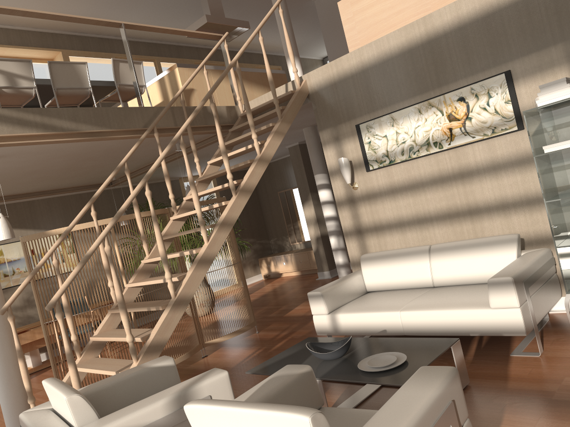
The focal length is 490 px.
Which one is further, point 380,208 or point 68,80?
point 68,80

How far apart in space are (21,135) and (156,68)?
18.7ft

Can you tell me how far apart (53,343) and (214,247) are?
5.56ft

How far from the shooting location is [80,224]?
4.46 metres

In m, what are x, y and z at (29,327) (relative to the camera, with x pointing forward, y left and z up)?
(6.63, 3.43, -1.54)

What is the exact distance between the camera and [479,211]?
431 cm

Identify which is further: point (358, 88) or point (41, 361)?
point (41, 361)

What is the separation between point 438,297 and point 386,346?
767mm

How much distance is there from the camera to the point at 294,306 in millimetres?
6808

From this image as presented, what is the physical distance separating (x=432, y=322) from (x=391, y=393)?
63cm

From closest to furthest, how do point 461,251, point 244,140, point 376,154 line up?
point 461,251 → point 376,154 → point 244,140

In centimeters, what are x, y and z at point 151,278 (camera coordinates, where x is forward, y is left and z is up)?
(437, 119, -58)

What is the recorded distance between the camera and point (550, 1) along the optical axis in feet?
12.1

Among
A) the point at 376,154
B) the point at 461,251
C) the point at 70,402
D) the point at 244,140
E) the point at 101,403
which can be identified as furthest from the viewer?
the point at 244,140

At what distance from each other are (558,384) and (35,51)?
328 inches

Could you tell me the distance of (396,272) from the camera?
14.5 feet

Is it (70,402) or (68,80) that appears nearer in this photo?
(70,402)

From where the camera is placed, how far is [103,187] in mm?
4468

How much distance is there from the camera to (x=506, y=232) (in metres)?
4.19

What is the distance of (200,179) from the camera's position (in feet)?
16.9

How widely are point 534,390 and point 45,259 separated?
3.62m

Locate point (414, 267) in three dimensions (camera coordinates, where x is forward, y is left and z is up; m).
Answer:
(4.28, -1.12, -0.47)

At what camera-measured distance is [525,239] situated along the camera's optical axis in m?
4.10
